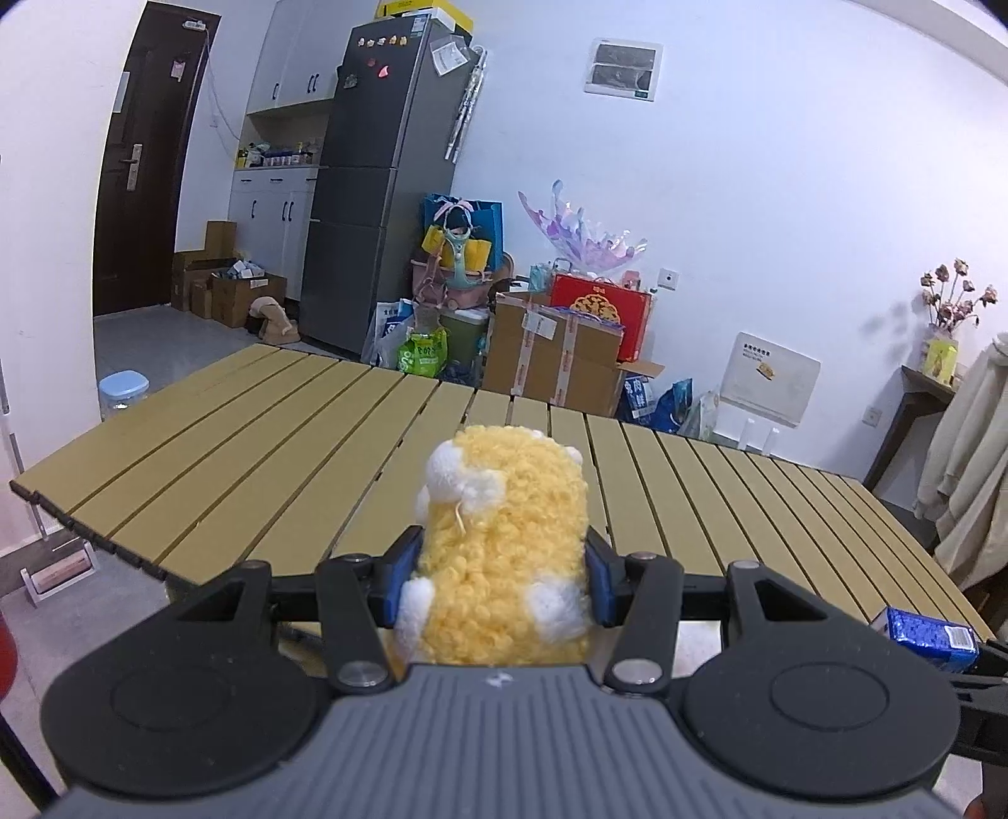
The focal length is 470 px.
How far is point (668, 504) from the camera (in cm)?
52.9
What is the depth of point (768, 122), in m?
1.614
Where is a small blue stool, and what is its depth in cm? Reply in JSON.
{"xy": [120, 390], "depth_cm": 79.0}
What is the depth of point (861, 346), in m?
1.713
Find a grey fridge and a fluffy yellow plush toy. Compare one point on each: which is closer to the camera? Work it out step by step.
Grey fridge: at (394, 112), depth ≈ 181.8 cm
Fluffy yellow plush toy: at (498, 587), depth ≈ 10.7 cm
Comparison: 10.7 < 181.8
Closer to the camera: fluffy yellow plush toy
